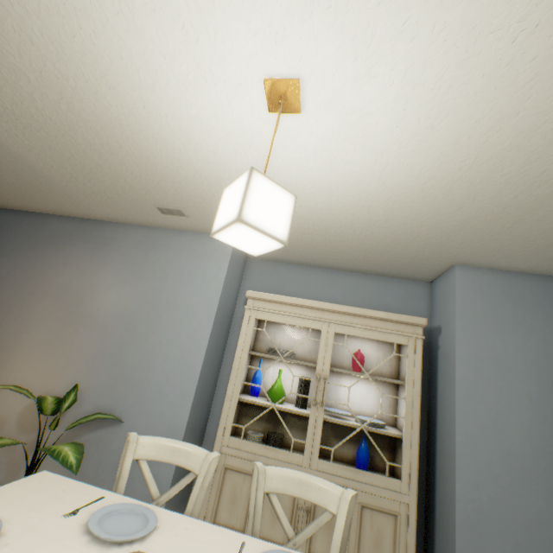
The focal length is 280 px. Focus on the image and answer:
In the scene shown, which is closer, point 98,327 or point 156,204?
point 156,204

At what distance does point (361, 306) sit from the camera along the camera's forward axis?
9.23 feet

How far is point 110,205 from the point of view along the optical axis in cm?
253

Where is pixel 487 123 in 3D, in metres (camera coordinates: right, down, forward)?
(0.85, -0.62, 1.11)

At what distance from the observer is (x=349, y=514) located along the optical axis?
1165 millimetres

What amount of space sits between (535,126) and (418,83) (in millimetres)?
514

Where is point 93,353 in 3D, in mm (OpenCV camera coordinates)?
(-1623, 687, 2455)

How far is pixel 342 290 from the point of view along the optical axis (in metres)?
2.89

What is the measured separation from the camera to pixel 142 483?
2078 mm

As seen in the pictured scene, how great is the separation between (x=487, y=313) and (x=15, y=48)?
322cm

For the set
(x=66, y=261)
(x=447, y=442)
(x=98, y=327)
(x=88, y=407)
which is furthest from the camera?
(x=66, y=261)

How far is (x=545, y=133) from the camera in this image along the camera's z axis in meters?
1.11

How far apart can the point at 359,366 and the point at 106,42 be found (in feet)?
8.26

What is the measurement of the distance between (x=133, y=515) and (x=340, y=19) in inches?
75.3

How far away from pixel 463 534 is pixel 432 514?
0.37 m

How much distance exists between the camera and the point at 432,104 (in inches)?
42.7

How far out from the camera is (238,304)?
298 cm

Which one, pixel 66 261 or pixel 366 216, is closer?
pixel 366 216

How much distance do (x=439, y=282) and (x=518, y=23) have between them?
6.94ft

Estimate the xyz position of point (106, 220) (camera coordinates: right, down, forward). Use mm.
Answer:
(-1786, -586, 2908)

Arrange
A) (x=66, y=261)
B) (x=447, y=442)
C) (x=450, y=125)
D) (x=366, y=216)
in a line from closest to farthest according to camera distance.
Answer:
(x=450, y=125) < (x=366, y=216) < (x=447, y=442) < (x=66, y=261)

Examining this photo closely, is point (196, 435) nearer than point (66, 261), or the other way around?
point (196, 435)

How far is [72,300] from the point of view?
266cm
